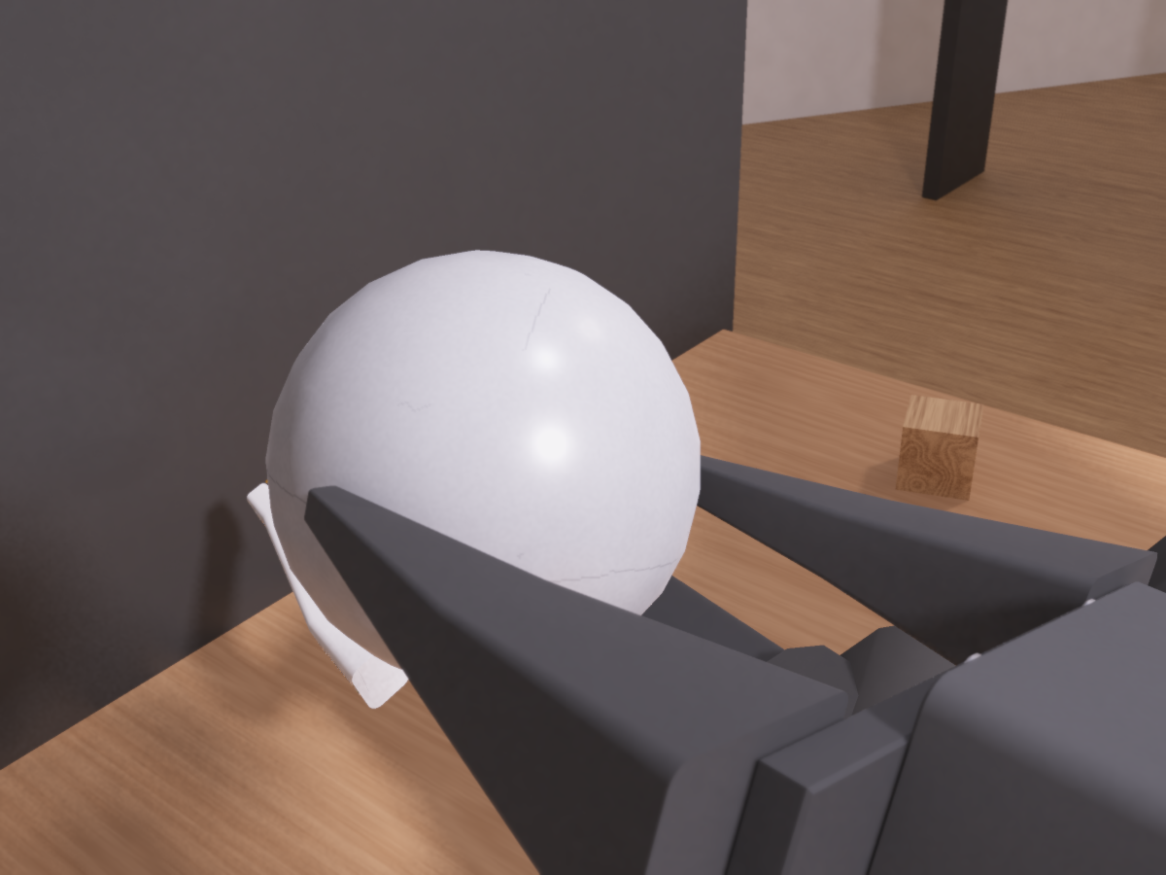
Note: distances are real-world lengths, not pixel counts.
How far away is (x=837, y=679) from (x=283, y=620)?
12.46 inches

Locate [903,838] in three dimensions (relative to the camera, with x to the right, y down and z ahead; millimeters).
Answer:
(31, 39, 127)

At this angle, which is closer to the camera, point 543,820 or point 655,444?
point 543,820

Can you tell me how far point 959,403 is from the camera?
69.0 cm

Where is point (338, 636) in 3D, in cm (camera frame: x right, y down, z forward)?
(-8.4, 6.8, 44.7)

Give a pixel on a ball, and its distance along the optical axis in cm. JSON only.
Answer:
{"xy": [492, 429], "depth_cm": 17.1}

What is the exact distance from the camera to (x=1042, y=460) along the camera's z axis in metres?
0.712

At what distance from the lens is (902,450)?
2.217ft

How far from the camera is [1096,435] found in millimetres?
2159

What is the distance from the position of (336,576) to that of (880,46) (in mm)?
3952

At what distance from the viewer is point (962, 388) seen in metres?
2.313

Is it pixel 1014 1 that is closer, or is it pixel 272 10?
pixel 272 10

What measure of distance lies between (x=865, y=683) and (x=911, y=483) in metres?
0.346

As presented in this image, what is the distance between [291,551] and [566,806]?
0.083 metres

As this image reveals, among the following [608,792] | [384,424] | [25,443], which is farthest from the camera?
[25,443]

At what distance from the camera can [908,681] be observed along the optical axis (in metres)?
0.346

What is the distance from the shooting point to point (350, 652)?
1.444 feet

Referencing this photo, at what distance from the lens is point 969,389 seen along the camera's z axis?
231.0 cm
